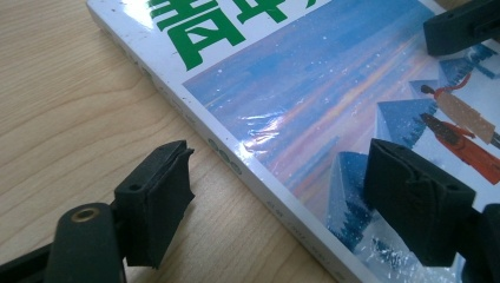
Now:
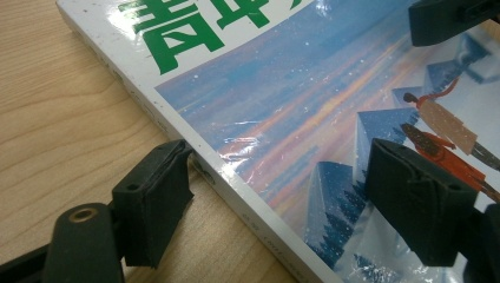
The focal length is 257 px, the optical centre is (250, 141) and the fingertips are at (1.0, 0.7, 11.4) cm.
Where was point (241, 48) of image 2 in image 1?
[261, 42]
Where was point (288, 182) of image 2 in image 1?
[310, 172]
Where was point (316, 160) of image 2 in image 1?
[337, 151]
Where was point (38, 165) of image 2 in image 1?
[82, 157]
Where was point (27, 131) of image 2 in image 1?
[70, 127]
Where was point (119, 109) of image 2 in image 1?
[149, 103]
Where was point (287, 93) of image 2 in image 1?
[307, 85]
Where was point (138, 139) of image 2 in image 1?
[168, 132]
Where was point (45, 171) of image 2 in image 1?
[89, 163]
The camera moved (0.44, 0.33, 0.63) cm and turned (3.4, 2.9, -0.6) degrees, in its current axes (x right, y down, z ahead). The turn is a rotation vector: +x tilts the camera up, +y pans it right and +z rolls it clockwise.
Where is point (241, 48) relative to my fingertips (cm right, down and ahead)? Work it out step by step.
Same point in image 1: (261, 42)
Lens distortion: small
Corrected for the turn = (261, 42) rotated by (-3.4, -2.9, 0.6) degrees = (249, 59)
Shift in y = 59 - 48 = 11 px
Pixels from centre = 59 - 141 = -82 px
Depth = (focal length * move down - pixels from centre * move ahead) / shift = (257 * 0.33 - (-82) * 0.63) / 11 = (84.81 - (-51.66)) / 11 = 136.47 / 11 = 12.4 cm
Right of the camera = (x - centre x) * depth / focal length = (241 - 250) * 12.4 / 257 = -0.4 cm
Down from the camera = (y - centre y) * depth / focal length = (48 - 141) * 12.4 / 257 = -4.5 cm
Offset = (right, down, depth) - fingertips = (-0.4, -4.5, 12.4) - (1.0, 0.7, 11.4) = (-1.4, -5.2, 1.0) cm
Would closing now pinch that exact spot? no
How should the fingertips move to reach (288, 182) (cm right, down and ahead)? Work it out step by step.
Same point in image 1: (310, 172)
Lens distortion: small
Corrected for the turn = (310, 172) rotated by (-3.4, -2.9, 0.6) degrees = (296, 188)
Shift in x = 296 - 288 = 8 px, too small to triangulate
Estimated depth ≈ 8.9 cm
Right of the camera = (x - centre x) * depth / focal length = (288 - 250) * 8.9 / 257 = 1.3 cm
Down from the camera = (y - centre y) * depth / focal length = (182 - 141) * 8.9 / 257 = 1.4 cm
Offset = (right, down, depth) - fingertips = (1.3, 1.4, 8.9) - (1.0, 0.7, 11.4) = (0.3, 0.7, -2.5) cm
Would closing now pinch that exact spot? maybe
